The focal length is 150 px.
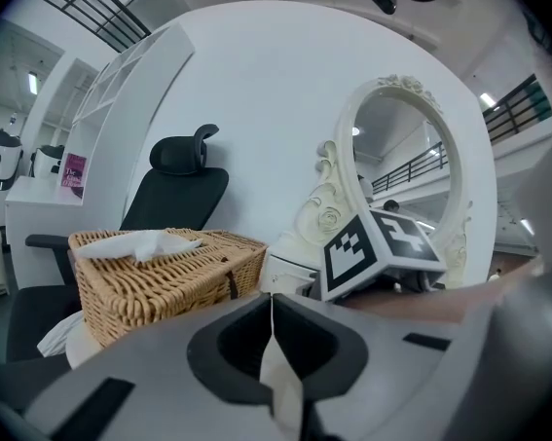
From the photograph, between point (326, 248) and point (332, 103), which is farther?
point (332, 103)

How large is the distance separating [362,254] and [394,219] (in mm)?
55

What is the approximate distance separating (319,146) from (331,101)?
0.681ft

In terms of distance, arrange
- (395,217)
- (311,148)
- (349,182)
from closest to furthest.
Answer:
(395,217), (349,182), (311,148)

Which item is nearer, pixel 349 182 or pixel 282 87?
pixel 349 182

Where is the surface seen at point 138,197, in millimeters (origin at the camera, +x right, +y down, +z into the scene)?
(-576, -98, 473)

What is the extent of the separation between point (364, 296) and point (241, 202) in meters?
0.445

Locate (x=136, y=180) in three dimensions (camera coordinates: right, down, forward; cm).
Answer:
(-72.2, -20.8, 57.0)

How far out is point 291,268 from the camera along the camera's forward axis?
0.291m

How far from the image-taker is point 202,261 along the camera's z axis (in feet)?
0.454

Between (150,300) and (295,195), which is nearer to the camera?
(150,300)

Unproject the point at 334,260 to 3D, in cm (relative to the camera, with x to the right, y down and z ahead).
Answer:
(5.2, 3.6, 12.5)

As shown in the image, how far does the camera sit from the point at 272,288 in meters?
0.301

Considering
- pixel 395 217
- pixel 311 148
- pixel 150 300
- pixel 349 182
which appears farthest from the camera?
pixel 311 148

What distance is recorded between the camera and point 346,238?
0.407 feet

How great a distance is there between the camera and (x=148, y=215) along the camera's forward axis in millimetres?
406

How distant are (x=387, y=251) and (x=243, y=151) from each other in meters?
0.523

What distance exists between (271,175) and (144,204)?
1.600ft

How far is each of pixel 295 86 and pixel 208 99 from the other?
0.393 meters

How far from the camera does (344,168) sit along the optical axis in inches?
15.30

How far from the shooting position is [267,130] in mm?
474

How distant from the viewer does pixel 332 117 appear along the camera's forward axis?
429 millimetres

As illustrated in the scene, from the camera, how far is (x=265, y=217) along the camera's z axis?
47.0 centimetres
